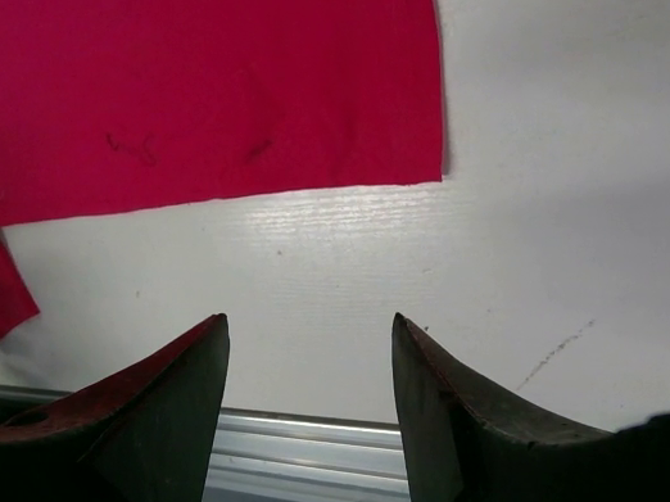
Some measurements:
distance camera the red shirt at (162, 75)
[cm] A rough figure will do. Approximately 32 cm
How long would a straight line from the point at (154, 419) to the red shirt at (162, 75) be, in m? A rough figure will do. Approximately 0.28 m
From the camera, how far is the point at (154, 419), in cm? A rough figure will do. Approximately 9 cm
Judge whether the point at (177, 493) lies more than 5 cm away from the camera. Yep
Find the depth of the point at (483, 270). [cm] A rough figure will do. Approximately 29 cm
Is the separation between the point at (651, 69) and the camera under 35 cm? Yep
